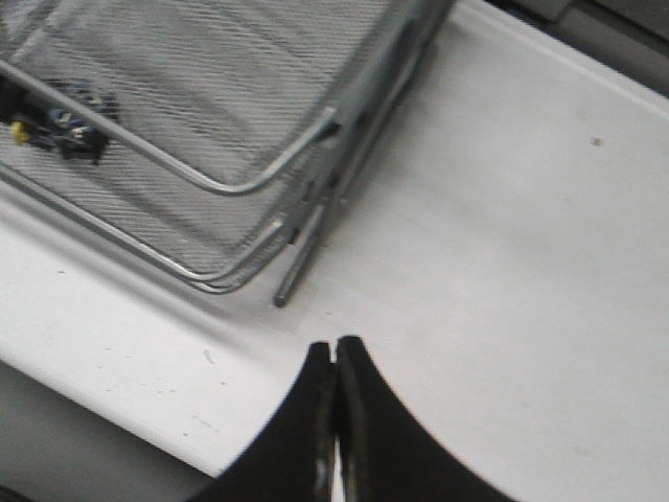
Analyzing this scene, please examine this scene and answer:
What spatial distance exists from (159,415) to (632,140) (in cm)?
45.7

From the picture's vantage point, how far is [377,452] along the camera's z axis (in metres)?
0.07

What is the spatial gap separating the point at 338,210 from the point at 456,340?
13.1 centimetres

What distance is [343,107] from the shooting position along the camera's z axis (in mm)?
207

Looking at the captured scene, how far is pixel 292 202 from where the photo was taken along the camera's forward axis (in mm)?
255

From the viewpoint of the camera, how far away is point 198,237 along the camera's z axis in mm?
369

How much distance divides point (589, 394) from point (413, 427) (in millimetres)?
361

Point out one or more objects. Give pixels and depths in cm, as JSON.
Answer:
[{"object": "bare table", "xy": [502, 231], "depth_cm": 41.8}]

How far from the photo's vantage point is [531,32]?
0.50 meters

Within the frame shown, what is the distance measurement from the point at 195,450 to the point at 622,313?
33.3 cm

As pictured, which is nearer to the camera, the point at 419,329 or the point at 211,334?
the point at 211,334

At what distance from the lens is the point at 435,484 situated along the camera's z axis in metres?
0.06

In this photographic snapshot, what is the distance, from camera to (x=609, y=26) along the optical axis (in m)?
0.47

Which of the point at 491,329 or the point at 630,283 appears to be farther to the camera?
the point at 630,283

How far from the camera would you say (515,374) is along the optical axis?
1.232ft

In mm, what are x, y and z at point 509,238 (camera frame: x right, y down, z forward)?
(144, 0, 417)

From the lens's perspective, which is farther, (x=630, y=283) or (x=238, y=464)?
(x=630, y=283)

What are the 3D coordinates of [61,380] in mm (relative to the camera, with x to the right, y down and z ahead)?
(-169, 88, 325)
